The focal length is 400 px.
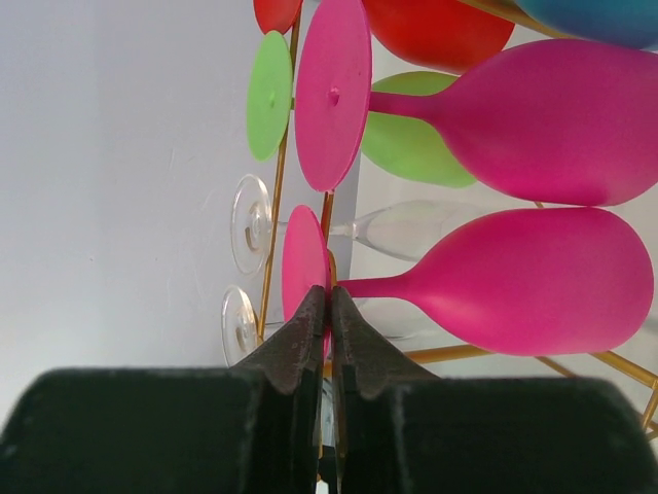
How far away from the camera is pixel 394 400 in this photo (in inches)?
1.28

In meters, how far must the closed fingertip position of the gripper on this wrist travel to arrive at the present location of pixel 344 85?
0.077

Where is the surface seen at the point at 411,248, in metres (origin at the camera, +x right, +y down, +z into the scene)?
(0.066, 0.001, 0.337)

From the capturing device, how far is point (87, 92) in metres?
0.592

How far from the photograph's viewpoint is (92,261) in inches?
25.03

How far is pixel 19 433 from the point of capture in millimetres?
31

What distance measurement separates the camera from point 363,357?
0.083 m

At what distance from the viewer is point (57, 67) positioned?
0.570 metres

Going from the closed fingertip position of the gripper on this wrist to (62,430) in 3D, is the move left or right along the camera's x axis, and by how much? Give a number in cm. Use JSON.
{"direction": "left", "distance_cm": 1.9}

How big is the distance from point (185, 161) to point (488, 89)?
60.2 cm

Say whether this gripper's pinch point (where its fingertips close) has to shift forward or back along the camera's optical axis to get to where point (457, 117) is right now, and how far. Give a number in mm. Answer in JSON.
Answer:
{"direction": "forward", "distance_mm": 21}

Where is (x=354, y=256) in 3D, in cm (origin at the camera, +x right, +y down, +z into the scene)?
(4.2, 1.9, 77.8)

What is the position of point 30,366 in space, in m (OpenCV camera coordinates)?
(-0.473, 0.188, 0.622)

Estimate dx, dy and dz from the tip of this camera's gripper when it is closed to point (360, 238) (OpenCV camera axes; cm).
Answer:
(2.4, -2.4, 16.4)

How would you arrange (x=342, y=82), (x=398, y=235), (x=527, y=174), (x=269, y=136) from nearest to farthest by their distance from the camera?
(x=342, y=82)
(x=527, y=174)
(x=269, y=136)
(x=398, y=235)

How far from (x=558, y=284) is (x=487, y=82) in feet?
0.292

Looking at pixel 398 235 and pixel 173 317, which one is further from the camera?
pixel 173 317

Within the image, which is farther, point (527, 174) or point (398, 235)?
point (398, 235)

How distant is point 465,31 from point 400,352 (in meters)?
0.256

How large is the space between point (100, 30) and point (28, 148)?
0.202 meters

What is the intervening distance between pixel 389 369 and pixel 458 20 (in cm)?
26.1

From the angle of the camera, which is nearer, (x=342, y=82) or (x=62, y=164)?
(x=342, y=82)

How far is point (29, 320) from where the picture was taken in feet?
2.002

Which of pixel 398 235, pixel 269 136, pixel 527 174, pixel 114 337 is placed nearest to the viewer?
pixel 527 174

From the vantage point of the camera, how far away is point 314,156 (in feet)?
0.569

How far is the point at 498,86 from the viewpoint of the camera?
0.548ft

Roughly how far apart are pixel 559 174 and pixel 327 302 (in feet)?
0.391
